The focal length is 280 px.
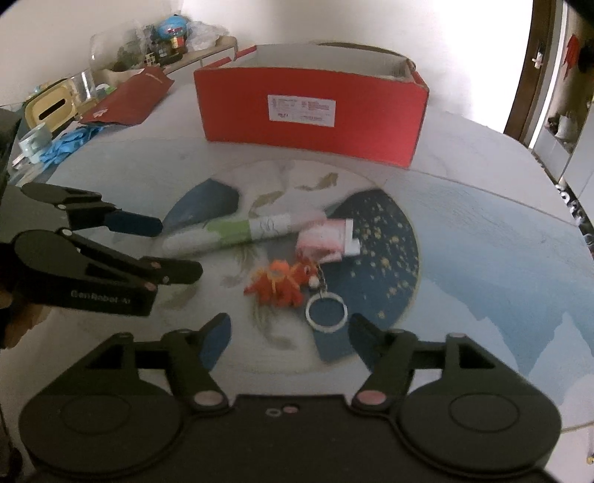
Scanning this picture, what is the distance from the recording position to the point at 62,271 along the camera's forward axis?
9.8 centimetres

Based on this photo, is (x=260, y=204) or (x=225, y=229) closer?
(x=225, y=229)

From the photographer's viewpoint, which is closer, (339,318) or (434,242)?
(339,318)

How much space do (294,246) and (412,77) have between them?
0.932 feet

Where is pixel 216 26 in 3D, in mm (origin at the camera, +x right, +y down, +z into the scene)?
(-349, -1053, 920)

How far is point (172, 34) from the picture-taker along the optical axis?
833mm

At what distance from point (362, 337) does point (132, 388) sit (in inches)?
3.47

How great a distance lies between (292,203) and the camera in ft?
0.883

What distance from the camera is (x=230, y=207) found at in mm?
268

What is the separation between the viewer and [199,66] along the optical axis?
0.816m

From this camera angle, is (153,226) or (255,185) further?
(255,185)

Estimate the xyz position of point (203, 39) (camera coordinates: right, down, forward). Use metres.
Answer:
(-0.386, -0.932, 0.892)

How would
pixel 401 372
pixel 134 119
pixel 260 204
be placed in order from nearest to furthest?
1. pixel 401 372
2. pixel 260 204
3. pixel 134 119

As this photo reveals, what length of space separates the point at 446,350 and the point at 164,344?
3.63 inches

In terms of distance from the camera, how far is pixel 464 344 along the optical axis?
76 millimetres

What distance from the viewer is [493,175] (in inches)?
12.33

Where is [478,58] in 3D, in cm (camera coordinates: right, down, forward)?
(77.3, -80.7, 72.6)

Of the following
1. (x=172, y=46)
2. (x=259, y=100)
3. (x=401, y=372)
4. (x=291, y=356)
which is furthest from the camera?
(x=172, y=46)

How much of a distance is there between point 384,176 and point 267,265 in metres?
0.178

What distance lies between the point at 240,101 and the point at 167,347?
0.310m

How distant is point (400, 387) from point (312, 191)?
241mm

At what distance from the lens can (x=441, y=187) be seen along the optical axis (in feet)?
0.946

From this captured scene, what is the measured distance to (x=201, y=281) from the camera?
0.695ft
